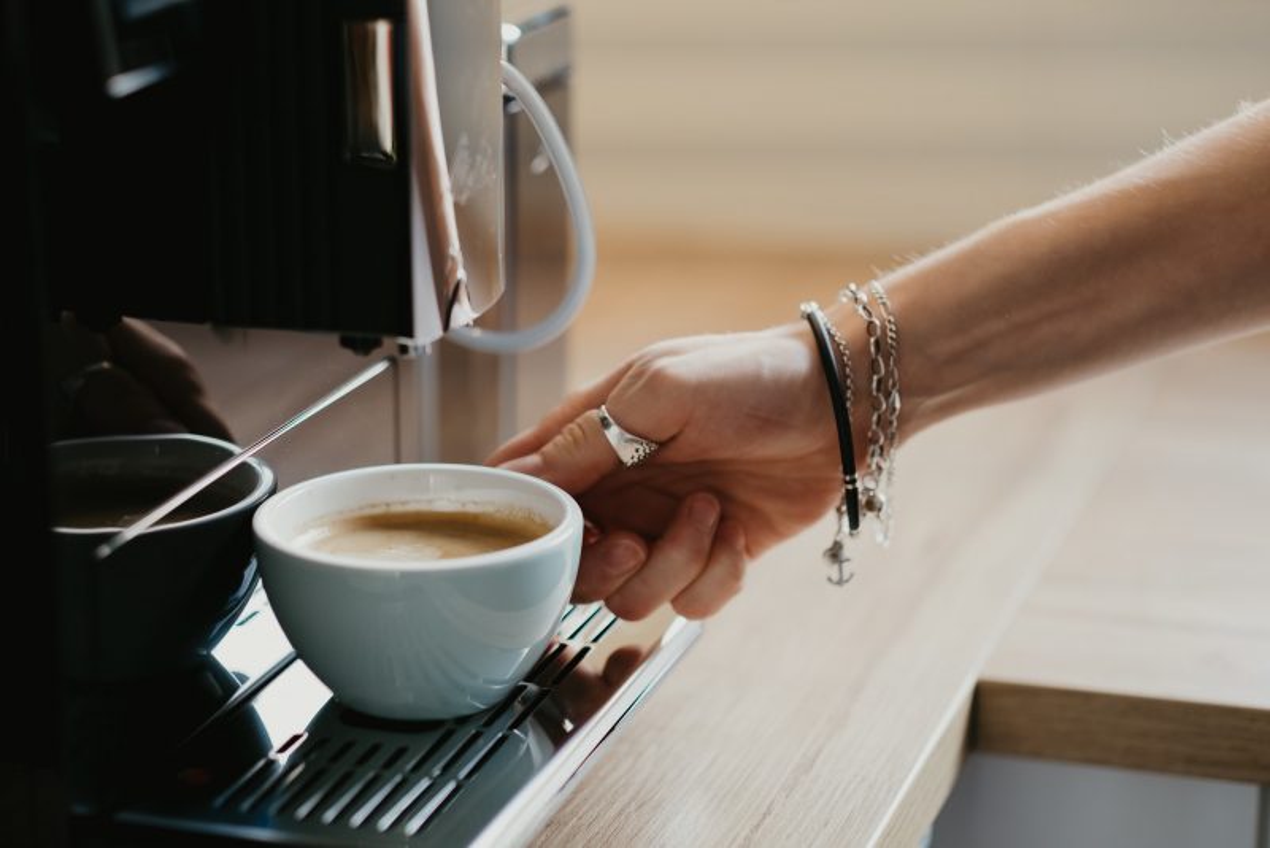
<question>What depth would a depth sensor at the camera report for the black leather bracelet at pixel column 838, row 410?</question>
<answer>834 mm</answer>
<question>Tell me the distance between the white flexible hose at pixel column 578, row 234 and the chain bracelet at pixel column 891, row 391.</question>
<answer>126 mm</answer>
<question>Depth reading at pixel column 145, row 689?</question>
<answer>657 mm</answer>
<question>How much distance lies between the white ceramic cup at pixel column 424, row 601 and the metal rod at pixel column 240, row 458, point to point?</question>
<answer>69 mm</answer>
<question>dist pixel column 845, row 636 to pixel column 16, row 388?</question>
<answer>359 mm</answer>
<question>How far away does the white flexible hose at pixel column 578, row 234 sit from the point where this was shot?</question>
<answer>794 mm</answer>
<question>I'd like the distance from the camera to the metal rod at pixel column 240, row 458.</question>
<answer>684 mm</answer>
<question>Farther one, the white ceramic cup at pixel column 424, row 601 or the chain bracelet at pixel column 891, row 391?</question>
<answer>the chain bracelet</answer>
